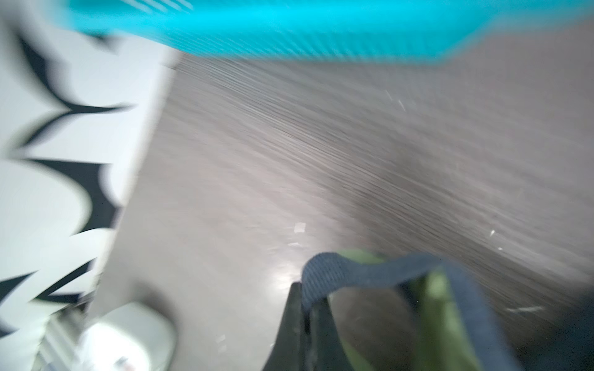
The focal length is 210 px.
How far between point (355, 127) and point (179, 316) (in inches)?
11.51

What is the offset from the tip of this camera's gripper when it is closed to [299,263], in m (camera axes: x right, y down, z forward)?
(-0.001, 0.028, 0.116)

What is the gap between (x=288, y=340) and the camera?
62mm

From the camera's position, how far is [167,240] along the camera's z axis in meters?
0.264

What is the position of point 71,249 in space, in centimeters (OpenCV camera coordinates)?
(-36.4, 10.5, 32.9)

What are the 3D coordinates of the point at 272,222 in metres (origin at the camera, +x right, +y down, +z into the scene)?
(-0.031, 0.042, 0.220)

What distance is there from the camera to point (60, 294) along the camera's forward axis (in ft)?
1.128

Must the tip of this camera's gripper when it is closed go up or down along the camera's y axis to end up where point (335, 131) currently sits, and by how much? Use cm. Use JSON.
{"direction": "up", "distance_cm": 9.4}

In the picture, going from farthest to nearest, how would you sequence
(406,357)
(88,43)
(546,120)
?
(88,43)
(406,357)
(546,120)

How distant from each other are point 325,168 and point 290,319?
5.78 inches

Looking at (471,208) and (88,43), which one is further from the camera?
(88,43)

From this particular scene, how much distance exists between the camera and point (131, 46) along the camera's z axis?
0.952ft

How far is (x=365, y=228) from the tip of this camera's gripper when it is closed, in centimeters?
11.5

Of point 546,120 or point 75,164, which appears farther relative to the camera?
point 75,164

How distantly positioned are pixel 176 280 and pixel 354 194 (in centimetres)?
23.8

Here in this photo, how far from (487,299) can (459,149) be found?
113 mm

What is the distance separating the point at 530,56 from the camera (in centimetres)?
15.8

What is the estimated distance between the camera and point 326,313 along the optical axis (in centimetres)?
7.3

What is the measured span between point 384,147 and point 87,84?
0.377m

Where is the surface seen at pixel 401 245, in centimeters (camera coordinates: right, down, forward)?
(8.8, 5.4, 18.2)

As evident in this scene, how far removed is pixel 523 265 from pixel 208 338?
1.023ft

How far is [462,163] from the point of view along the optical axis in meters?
0.170

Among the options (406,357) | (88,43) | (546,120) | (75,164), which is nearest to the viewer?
(546,120)

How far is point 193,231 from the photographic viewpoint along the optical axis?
25.2 centimetres

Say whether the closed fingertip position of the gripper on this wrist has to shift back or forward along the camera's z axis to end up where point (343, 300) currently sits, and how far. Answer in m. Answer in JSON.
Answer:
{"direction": "forward", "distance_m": 0.102}

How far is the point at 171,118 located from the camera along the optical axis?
26.8 centimetres
